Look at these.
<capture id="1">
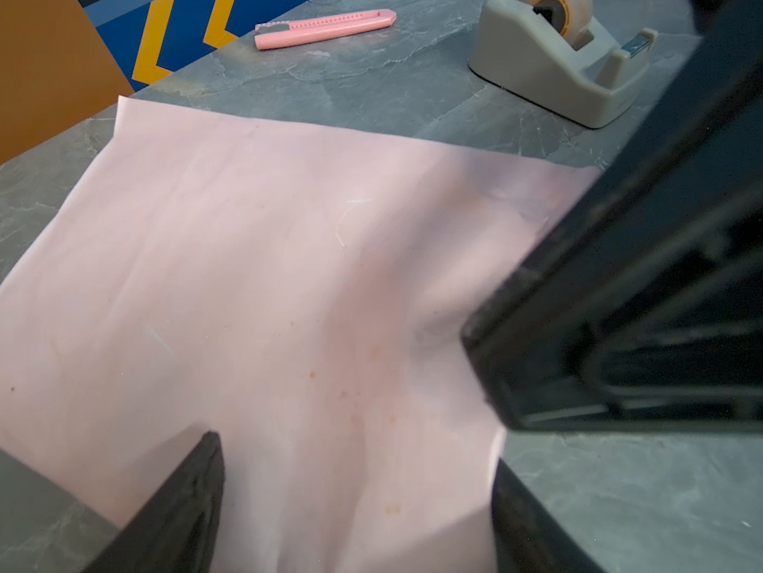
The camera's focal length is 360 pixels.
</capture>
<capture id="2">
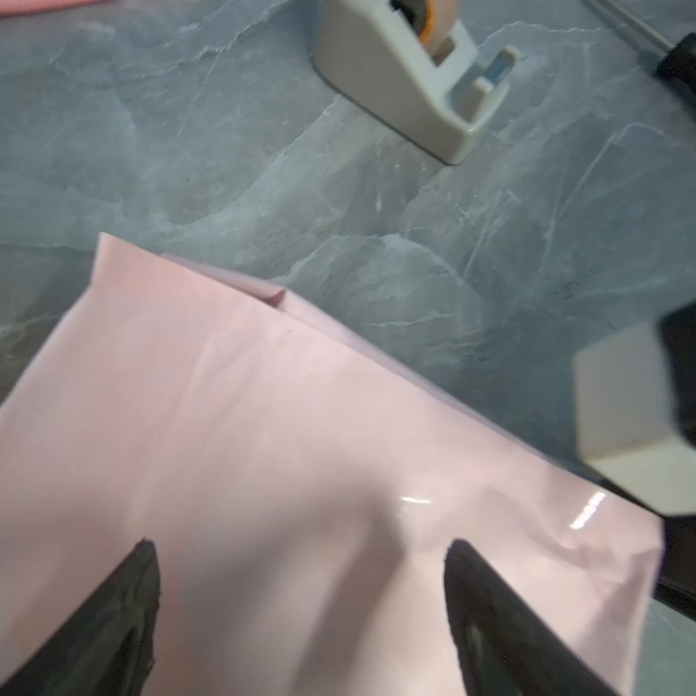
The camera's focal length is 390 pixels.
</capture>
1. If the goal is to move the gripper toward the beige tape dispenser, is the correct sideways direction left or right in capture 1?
right
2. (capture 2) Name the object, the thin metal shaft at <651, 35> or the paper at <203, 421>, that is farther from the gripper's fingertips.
thin metal shaft
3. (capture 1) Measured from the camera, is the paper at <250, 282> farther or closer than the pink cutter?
closer
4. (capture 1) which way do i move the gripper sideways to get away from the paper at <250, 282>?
right
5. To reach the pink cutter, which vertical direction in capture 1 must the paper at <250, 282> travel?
up
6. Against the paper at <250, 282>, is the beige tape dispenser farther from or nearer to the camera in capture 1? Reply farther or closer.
farther
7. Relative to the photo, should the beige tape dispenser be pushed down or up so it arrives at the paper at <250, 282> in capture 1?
down
